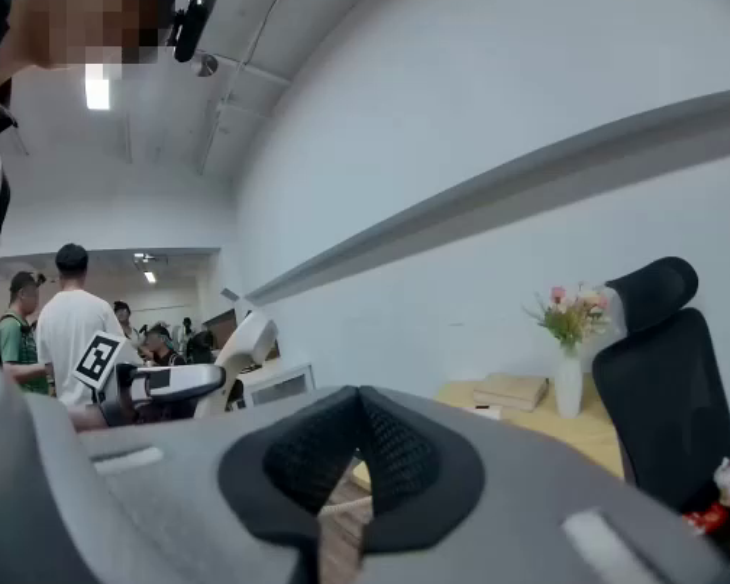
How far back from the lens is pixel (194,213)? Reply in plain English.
Pixel (194,213) sits about 230.6 cm away.
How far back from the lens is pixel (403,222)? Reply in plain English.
Pixel (403,222) sits about 102.7 cm away.
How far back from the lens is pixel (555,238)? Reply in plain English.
Pixel (555,238) sits about 63.7 cm away.
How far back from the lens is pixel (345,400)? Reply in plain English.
Pixel (345,400) sits about 9.9 cm away.
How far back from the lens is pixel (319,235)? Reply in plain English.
Pixel (319,235) sits about 130.7 cm away.
